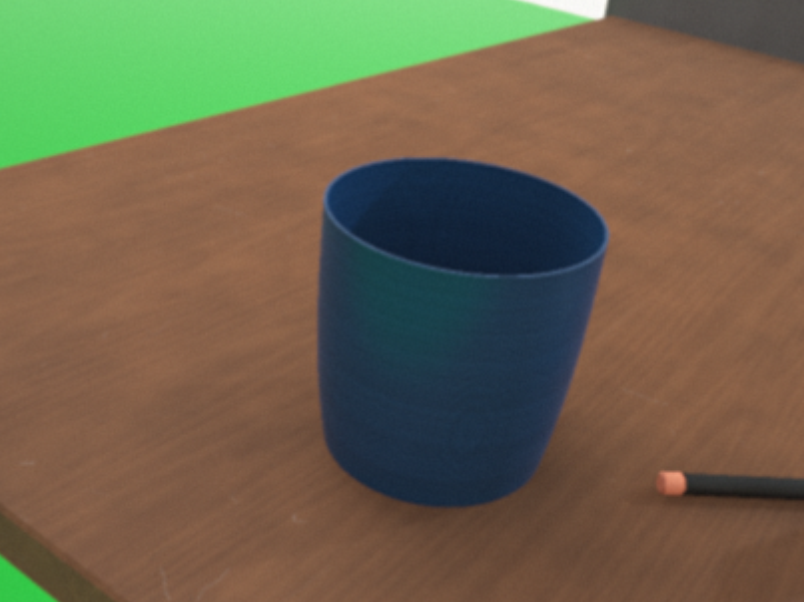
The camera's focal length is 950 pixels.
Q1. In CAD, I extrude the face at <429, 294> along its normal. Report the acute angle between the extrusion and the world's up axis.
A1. 90 degrees

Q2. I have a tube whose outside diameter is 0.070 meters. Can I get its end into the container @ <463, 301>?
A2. yes

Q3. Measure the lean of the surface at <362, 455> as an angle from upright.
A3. 8 degrees

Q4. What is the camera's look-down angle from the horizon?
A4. 29 degrees

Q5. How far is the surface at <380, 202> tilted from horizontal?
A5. 89 degrees

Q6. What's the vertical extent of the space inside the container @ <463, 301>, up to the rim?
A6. 0.115 meters

